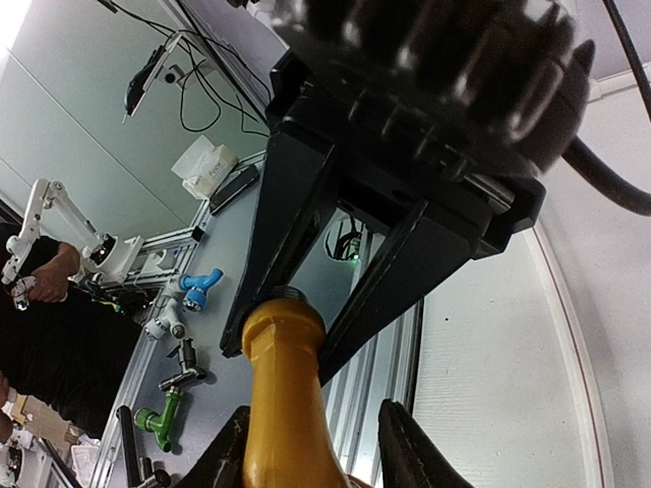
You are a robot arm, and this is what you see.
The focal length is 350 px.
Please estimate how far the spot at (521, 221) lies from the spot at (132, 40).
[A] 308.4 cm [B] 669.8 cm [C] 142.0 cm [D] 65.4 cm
[C]

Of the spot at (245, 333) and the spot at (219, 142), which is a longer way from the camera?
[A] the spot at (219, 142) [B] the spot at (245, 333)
[A]

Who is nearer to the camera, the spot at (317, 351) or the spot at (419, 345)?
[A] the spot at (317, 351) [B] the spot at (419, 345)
[A]

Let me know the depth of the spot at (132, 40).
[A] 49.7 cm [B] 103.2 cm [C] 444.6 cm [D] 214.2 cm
[B]

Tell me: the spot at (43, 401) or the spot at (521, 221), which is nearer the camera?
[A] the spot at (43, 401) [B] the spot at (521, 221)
[B]

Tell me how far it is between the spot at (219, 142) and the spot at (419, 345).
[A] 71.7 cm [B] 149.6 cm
[A]

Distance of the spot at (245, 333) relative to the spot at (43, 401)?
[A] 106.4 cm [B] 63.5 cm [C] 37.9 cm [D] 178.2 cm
[A]

